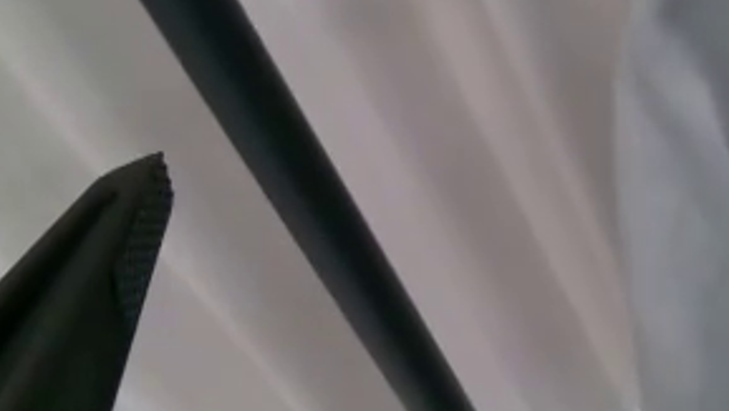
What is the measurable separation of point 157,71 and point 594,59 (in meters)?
0.449

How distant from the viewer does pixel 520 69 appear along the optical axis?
0.858m

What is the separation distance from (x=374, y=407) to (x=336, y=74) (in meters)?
0.469

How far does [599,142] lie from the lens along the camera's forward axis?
90.9 cm

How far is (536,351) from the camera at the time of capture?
107.2 cm

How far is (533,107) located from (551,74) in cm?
4.1

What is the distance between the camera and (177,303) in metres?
0.934

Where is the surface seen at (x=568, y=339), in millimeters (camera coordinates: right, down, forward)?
(272, 177, 1066)

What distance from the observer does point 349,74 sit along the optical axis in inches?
33.11

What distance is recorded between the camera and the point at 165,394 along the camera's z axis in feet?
3.317

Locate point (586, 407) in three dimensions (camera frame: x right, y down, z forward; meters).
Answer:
(0.315, 0.285, 1.134)

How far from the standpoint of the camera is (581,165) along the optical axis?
3.039 feet

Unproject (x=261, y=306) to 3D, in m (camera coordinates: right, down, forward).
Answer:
(-0.116, 0.117, 0.955)

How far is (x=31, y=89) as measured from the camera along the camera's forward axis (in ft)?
2.611

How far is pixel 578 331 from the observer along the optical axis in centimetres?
106.4

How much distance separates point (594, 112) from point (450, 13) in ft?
0.667
